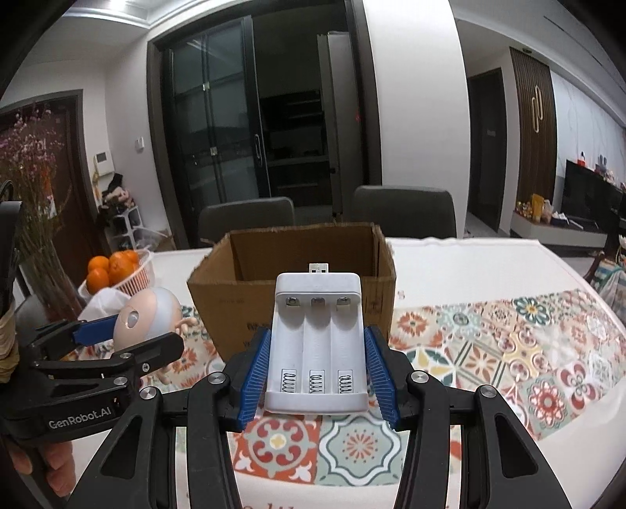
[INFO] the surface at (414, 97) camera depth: 104.1 cm
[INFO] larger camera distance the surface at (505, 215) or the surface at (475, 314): the surface at (505, 215)
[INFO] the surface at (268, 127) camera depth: 200.4 cm
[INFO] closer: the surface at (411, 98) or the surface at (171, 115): the surface at (411, 98)
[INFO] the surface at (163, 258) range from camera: 70.5 cm
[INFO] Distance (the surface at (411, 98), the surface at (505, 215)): 202.8 cm
